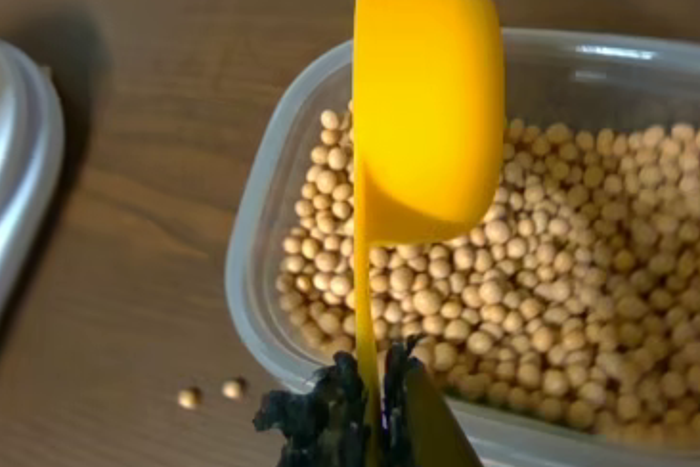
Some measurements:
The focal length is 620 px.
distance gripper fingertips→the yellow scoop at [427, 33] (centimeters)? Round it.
7
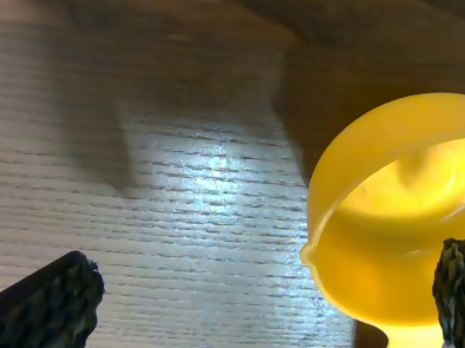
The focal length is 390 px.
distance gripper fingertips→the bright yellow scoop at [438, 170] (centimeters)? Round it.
6
